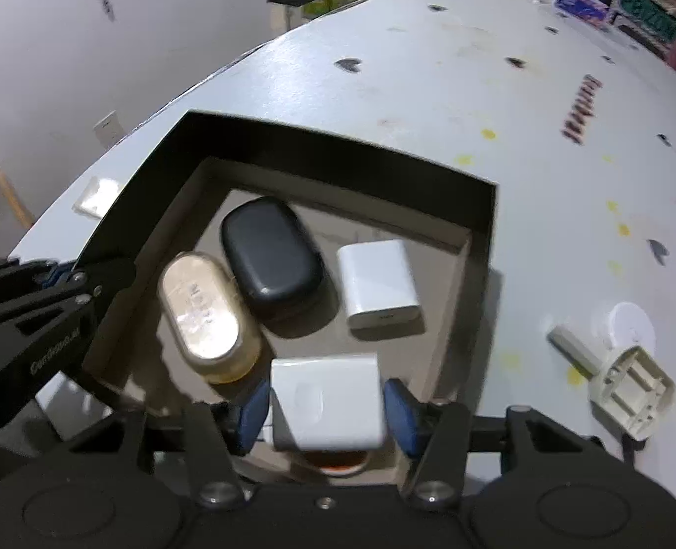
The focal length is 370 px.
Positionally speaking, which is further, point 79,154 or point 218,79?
point 79,154

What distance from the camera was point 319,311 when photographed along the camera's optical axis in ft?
0.716

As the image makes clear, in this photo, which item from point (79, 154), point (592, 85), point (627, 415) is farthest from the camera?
point (79, 154)

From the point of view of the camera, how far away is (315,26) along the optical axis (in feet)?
1.292

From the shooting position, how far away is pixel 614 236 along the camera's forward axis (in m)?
0.256

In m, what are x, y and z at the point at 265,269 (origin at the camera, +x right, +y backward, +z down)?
(-0.039, -0.198, -0.003)

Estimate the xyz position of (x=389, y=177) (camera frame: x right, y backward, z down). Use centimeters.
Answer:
(3.0, -20.8, -5.7)

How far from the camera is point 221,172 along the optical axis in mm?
252

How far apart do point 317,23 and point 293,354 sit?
0.421m

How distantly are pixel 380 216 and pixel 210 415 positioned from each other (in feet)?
0.603

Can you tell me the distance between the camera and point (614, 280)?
9.30 inches

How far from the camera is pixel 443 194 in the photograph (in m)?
0.204

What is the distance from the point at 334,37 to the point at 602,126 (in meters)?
0.339

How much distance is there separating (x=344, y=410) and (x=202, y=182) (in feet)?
0.611

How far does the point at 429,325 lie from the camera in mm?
215

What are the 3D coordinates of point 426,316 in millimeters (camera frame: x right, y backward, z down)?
(54, -218, 25)

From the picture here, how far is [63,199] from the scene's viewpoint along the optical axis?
0.263 meters

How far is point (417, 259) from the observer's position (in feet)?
0.772

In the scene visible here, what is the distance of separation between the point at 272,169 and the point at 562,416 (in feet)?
0.824

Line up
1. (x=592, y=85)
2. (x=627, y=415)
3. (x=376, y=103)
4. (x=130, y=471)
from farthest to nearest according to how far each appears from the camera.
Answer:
(x=592, y=85) → (x=376, y=103) → (x=627, y=415) → (x=130, y=471)

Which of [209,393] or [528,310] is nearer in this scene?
[209,393]

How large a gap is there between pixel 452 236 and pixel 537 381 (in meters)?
0.109
